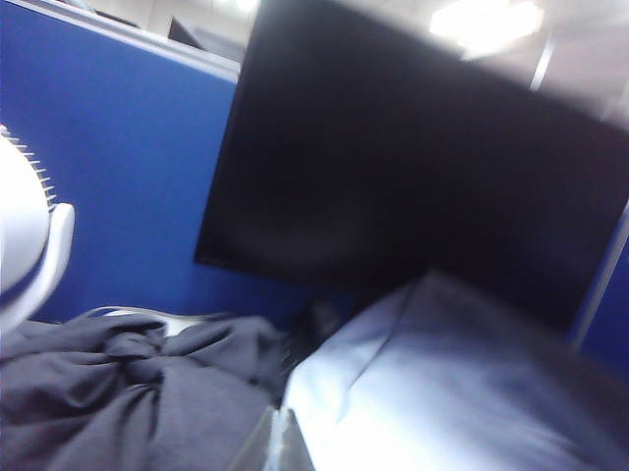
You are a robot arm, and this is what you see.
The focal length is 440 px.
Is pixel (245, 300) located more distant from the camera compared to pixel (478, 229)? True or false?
True.

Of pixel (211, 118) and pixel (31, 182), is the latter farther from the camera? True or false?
False.

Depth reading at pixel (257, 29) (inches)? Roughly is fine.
Approximately 20 inches.

